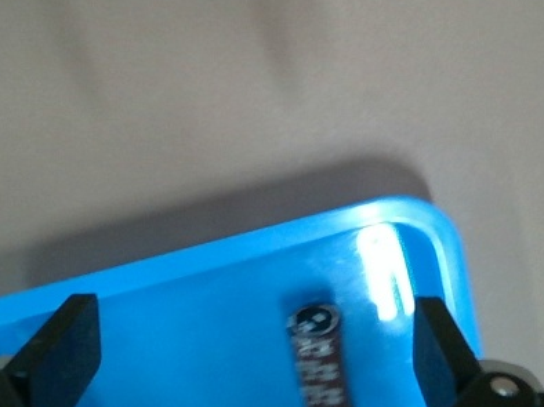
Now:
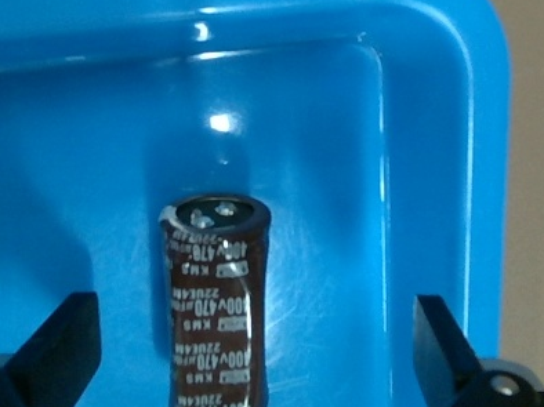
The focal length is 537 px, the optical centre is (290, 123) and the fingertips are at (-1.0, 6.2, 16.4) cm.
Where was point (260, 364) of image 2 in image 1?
[347, 394]
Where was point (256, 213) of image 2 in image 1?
[333, 320]
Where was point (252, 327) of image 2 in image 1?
[340, 376]
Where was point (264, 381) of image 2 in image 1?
[351, 401]
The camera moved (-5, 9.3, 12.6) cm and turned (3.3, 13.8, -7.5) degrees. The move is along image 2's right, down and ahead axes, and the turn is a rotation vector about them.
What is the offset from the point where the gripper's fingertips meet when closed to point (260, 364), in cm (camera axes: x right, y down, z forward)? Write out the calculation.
Match in image 1: (347, 394)
Lens distortion: small
With the camera's turn undone = (347, 394) rotated by (-3.3, -13.8, 7.5) degrees = (177, 434)
Parallax in x = 177 − 260 = -83 px
Pixels from centre = 177 − 290 = -113 px
Depth = (focal length × move right − pixels from centre × move ahead) ÷ parallax = (537 × (-5) − (-113) × 12.6) ÷ (-83) = (-2685 − (-1423.8)) ÷ (-83) = -1261.2 ÷ (-83) = 15.2 cm
Right of the camera = (x − centre x) × depth ÷ focal length = (260 − 290) × 15.2 ÷ 537 = -0.8 cm
Down from the camera = (y − centre y) × depth ÷ focal length = (364 − 123) × 15.2 ÷ 537 = 6.8 cm
Offset = (right, down, depth) − fingertips = (-0.8, 6.8, 15.2) − (-1.0, 6.2, 16.4) = (0.2, 0.6, -1.2) cm
If I closed now, would that point be between the fingertips? yes
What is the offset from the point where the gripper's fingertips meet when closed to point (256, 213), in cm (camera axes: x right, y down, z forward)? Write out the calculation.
Match in image 1: (333, 320)
Lens distortion: small
With the camera's turn undone = (333, 320) rotated by (-3.3, -13.8, 7.5) degrees = (173, 355)
Parallax in y = 355 − 213 = 142 px
Pixels from centre = 355 − 123 = 232 px
Depth = (focal length × move down − pixels from centre × move ahead) ÷ parallax = (537 × 9.3 − 232 × 12.6) ÷ 142 = (4994.1 − 2923.2) ÷ 142 = 2070.9 ÷ 142 = 14.6 cm
Right of the camera = (x − centre x) × depth ÷ focal length = (256 − 290) × 14.6 ÷ 537 = -0.9 cm
Down from the camera = (y − centre y) × depth ÷ focal length = (213 − 123) × 14.6 ÷ 537 = 2.4 cm
Offset = (right, down, depth) − fingertips = (-0.9, 2.4, 14.6) − (-1.0, 6.2, 16.4) = (0.1, -3.8, -1.8) cm
If I closed now, would that point be between the fingertips? no
